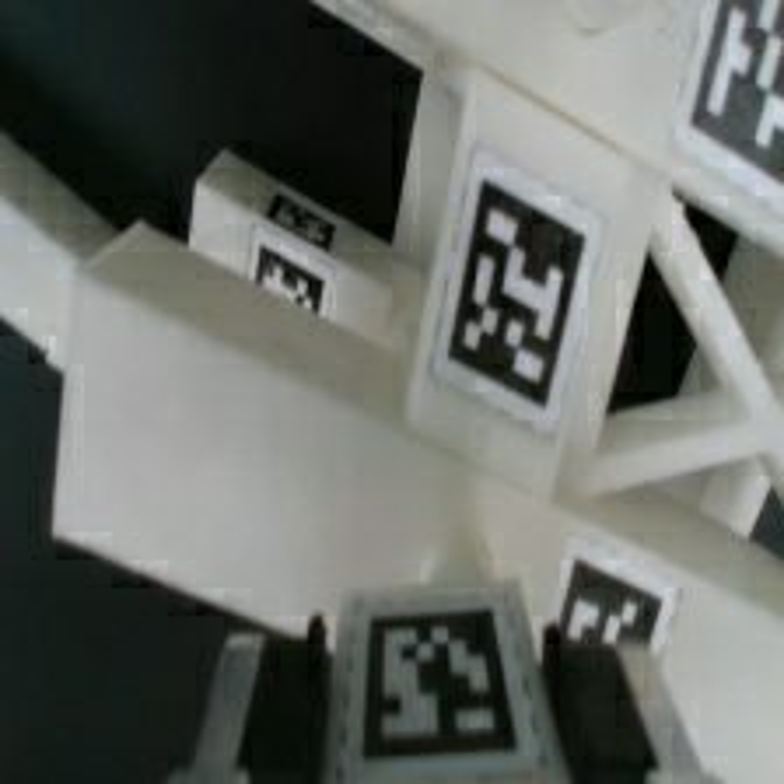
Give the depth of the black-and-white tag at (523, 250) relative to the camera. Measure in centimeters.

~10.0 cm

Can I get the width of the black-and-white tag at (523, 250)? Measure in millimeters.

~24 mm

